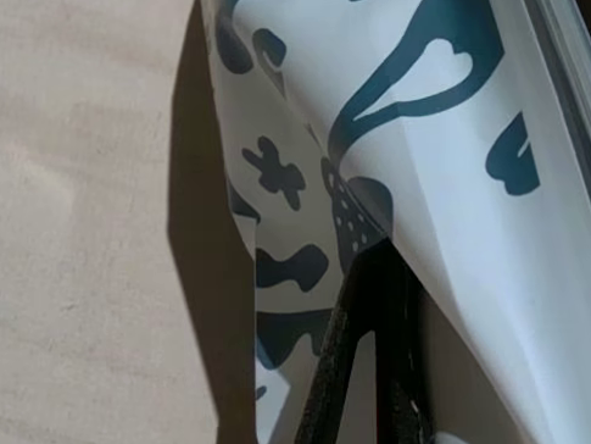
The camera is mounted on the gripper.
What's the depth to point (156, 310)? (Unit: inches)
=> Approximately 7in
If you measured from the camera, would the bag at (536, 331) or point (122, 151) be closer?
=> The bag at (536, 331)
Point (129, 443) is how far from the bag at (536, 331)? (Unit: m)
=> Approximately 0.10m
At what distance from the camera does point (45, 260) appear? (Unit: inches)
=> Approximately 7in
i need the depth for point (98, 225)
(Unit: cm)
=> Approximately 19cm
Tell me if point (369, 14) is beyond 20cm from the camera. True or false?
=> False
